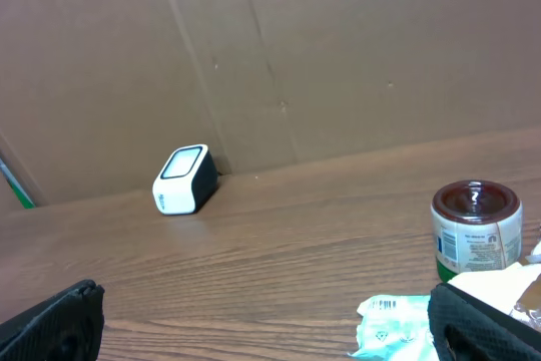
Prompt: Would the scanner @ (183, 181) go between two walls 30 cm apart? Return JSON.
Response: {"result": true}

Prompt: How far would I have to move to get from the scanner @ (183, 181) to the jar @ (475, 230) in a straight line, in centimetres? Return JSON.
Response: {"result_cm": 45}

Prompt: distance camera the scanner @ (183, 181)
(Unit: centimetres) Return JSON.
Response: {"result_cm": 57}

